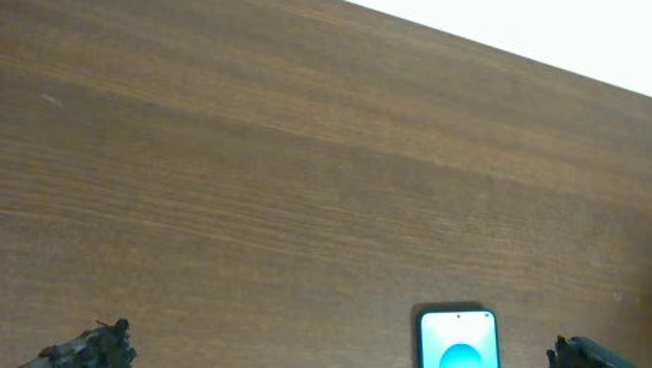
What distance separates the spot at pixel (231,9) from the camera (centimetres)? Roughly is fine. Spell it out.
Forty-three centimetres

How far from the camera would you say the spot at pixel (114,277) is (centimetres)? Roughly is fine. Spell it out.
Thirty-four centimetres

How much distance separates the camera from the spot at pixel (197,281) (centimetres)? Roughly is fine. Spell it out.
Thirty-six centimetres

